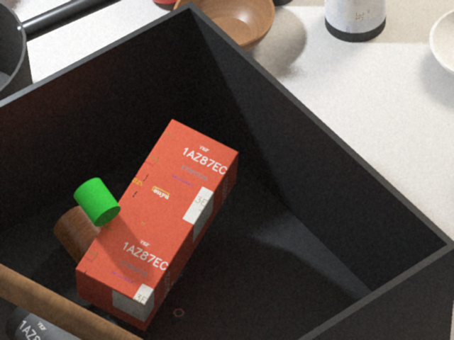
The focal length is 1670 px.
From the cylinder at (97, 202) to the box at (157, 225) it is 6 cm.
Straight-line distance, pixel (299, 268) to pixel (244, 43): 29 cm.
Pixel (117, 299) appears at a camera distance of 154 cm.
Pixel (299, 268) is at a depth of 165 cm.
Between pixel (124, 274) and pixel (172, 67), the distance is 27 cm.
